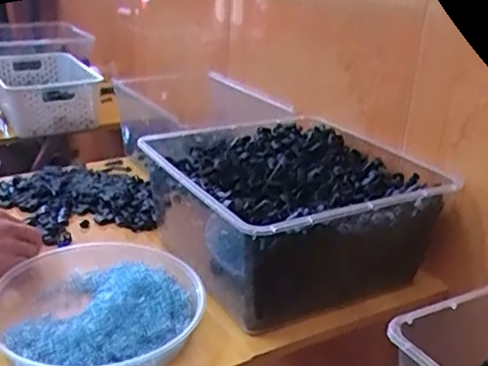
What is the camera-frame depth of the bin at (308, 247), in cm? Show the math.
Edges: (153, 180), (460, 182)
Actual size across the view ≈ 39.8 cm
Size in the image = √((460 − 153)² + (182 − 180)²) = 307 px
Focal length ≈ 590 px
Depth = focal length × actual size ÷ size in the image = 590 × 39.8 ÷ 307 = 76.5 cm
